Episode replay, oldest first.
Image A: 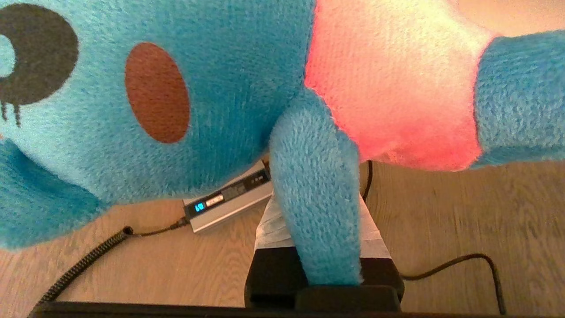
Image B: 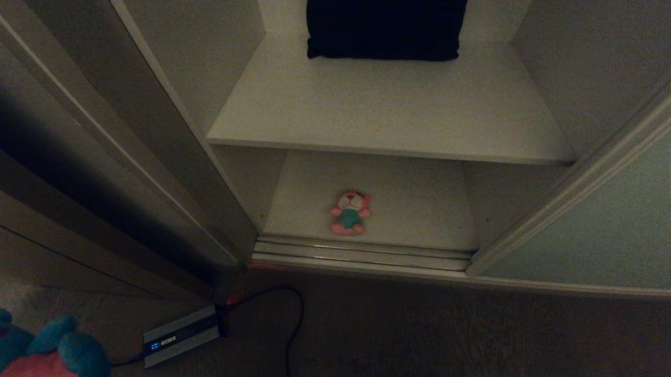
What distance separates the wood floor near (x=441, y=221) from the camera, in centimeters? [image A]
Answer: 65.0 cm
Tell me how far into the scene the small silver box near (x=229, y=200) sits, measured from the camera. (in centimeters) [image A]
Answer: 66.5 cm
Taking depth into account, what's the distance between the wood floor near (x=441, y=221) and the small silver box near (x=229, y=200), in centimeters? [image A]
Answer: 48.9 cm
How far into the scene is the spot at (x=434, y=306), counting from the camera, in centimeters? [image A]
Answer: 58.7 cm
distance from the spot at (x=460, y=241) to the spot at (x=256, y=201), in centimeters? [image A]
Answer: 46.5 cm
